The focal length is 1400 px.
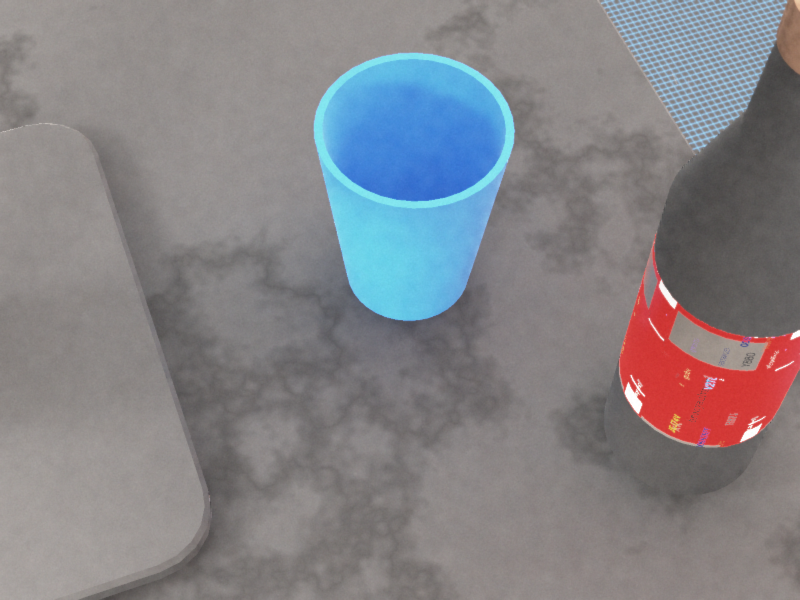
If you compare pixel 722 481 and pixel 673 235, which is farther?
pixel 722 481

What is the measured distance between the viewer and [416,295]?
1.808ft

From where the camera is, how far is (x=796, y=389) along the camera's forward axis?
558mm

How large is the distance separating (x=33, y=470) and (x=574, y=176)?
10.24 inches

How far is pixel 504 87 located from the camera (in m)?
0.64

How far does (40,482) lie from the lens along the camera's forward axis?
518 mm

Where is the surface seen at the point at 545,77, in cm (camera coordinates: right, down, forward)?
(6.7, -10.2, 64.5)

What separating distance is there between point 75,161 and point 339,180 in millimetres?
159

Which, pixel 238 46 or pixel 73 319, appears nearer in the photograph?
pixel 73 319

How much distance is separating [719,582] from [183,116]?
30.6 cm

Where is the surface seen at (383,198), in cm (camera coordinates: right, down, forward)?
(-0.6, -3.6, 49.1)

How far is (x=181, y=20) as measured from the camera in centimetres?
65.9

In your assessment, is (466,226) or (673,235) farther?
(466,226)

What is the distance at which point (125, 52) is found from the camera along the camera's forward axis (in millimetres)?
648

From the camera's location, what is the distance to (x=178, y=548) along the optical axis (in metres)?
0.51

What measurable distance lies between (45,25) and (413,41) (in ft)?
0.57

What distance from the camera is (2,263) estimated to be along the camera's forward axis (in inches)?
22.47

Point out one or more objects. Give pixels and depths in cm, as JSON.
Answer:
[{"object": "cup", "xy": [412, 156], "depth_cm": 56.6}]
